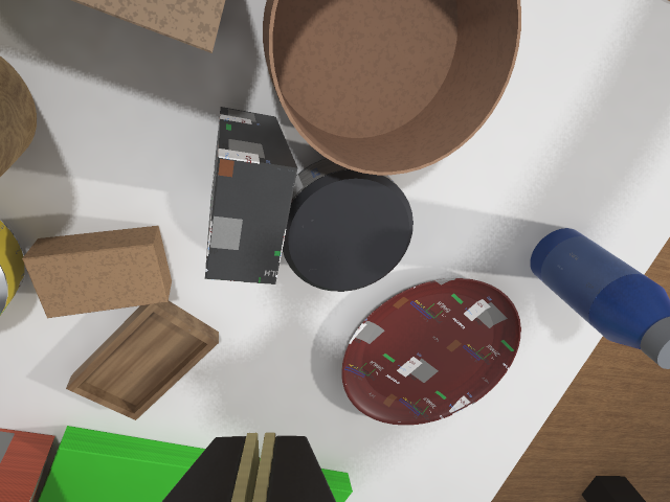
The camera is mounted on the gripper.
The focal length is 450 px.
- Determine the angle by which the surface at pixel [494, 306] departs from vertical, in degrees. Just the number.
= 70
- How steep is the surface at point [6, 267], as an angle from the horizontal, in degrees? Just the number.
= 89
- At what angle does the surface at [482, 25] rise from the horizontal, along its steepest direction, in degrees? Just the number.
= 88
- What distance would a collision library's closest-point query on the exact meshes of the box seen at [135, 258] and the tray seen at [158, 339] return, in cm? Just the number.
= 0.7
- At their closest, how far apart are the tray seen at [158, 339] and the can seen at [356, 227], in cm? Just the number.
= 8.3
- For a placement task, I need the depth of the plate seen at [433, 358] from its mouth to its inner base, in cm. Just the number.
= 0.9
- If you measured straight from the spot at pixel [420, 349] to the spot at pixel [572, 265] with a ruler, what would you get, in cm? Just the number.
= 13.6
